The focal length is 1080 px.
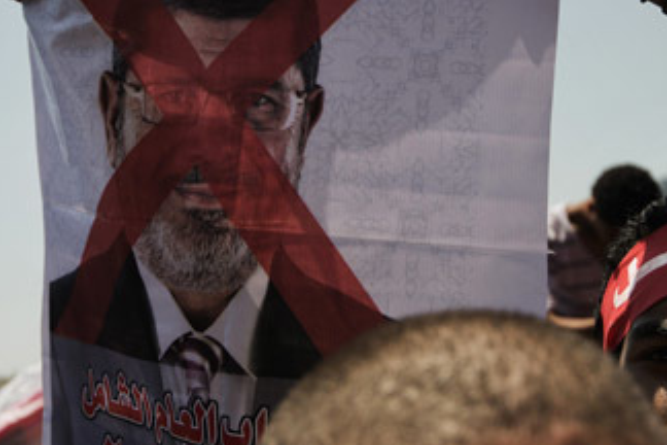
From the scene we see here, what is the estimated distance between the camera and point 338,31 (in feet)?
7.50

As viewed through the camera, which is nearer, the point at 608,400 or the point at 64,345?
the point at 608,400

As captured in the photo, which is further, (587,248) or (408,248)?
(587,248)

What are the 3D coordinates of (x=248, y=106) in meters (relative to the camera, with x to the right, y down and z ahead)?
(-0.18, -0.25, 2.30)

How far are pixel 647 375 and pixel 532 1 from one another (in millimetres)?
778

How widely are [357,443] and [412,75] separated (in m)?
1.25

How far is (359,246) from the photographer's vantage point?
2238mm

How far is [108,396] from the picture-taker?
7.87 feet

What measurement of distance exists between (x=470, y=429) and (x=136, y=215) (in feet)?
4.62

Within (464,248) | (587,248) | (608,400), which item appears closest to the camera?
(608,400)

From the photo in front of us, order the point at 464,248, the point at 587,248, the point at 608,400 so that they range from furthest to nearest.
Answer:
the point at 587,248 → the point at 464,248 → the point at 608,400

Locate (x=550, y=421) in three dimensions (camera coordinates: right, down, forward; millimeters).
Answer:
(219, 200, 1089)

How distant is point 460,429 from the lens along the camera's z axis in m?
1.07

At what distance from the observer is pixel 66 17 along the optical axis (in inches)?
98.5

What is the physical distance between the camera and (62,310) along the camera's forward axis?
2467 millimetres

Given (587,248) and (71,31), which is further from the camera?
(587,248)

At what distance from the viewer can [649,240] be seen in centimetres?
208

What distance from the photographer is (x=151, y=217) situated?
2.33 m

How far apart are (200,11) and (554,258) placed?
11.6 feet

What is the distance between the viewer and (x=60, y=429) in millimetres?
2461

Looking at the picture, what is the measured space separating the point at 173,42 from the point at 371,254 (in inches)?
25.3

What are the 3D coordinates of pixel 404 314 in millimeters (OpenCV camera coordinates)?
(144, 185, 2192)

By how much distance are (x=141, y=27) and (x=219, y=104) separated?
10.5 inches
